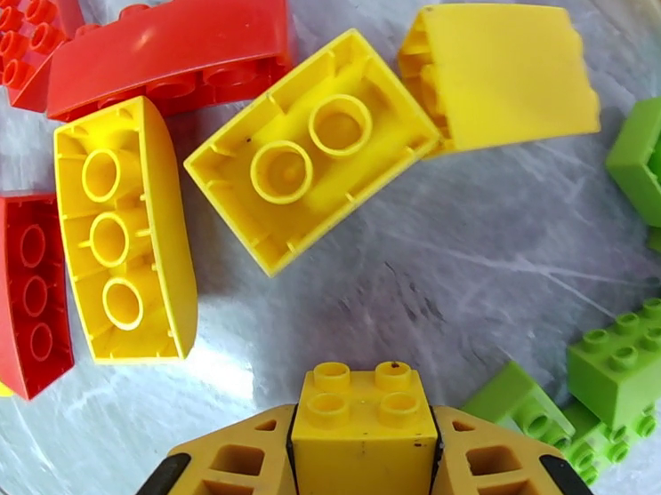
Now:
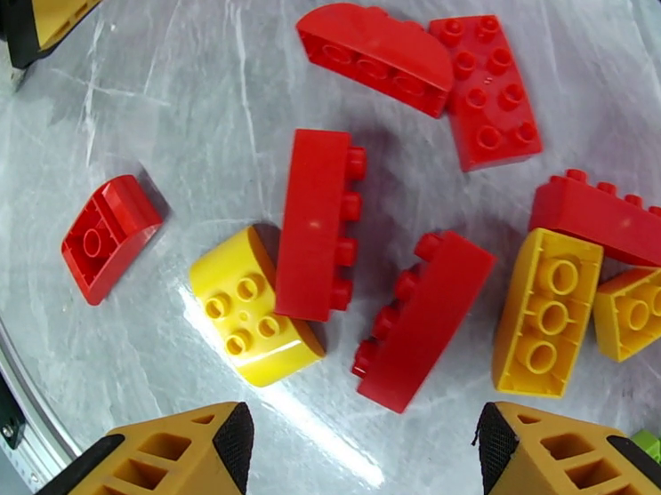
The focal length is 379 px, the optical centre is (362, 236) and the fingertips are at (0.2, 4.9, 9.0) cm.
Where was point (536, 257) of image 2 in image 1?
[58, 168]
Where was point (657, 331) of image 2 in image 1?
[358, 187]
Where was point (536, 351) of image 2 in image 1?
[113, 296]
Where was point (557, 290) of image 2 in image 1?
[98, 196]
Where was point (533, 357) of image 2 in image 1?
[114, 305]
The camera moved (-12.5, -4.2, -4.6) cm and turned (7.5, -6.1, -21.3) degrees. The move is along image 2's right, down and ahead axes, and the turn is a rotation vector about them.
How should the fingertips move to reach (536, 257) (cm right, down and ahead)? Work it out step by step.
In image 1: (58, 168)
Lens distortion: too large to triangulate
Depth by eye ≈ 12.6 cm
Right of the camera ≈ 6.3 cm
Down from the camera ≈ 0.7 cm
From the fingertips = (right, down, depth) - fingertips = (6.3, 0.7, 12.6) - (0.2, 4.9, 9.0) = (6.1, -4.2, 3.6) cm
Between the fingers? no
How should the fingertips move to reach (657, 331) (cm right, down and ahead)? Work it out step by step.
In image 1: (358, 187)
Lens distortion: too large to triangulate
Depth by eye ≈ 12.5 cm
Right of the camera ≈ 13.6 cm
Down from the camera ≈ 4.4 cm
From the fingertips = (right, down, depth) - fingertips = (13.6, 4.4, 12.5) - (0.2, 4.9, 9.0) = (13.4, -0.5, 3.5) cm
Between the fingers? no
